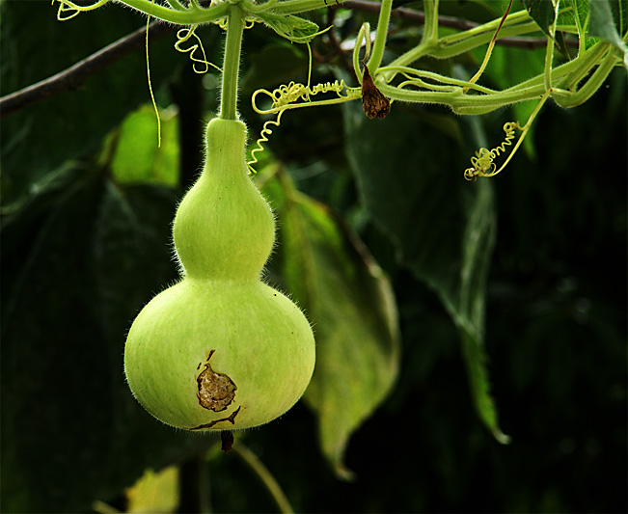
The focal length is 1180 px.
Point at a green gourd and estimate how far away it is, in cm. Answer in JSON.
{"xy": [220, 310], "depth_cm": 54.1}
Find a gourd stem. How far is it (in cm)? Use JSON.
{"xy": [232, 63], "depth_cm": 54.5}
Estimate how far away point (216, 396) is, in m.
0.53
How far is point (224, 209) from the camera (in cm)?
56.9
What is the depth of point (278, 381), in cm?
53.4
